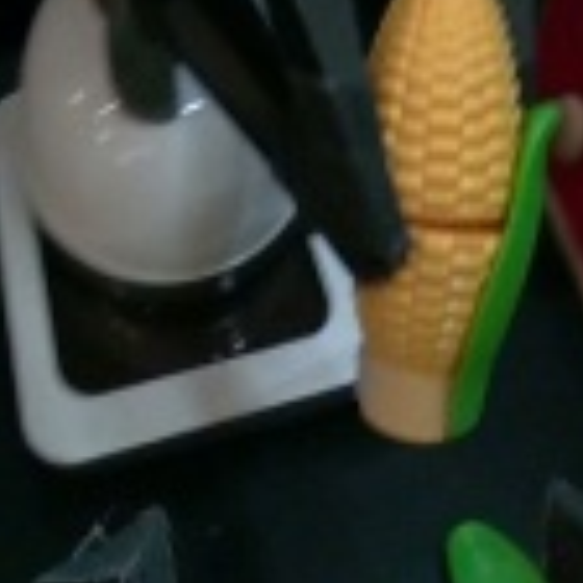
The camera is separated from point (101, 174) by thirty-one centimetres.
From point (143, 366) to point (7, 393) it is seven centimetres.
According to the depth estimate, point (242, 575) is thirty-one centimetres from the camera.
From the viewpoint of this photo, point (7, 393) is thirty-four centimetres away.
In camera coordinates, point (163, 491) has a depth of thirty-two centimetres.
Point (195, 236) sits thirty-two centimetres from the camera.
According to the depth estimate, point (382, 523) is thirty-two centimetres from the camera.
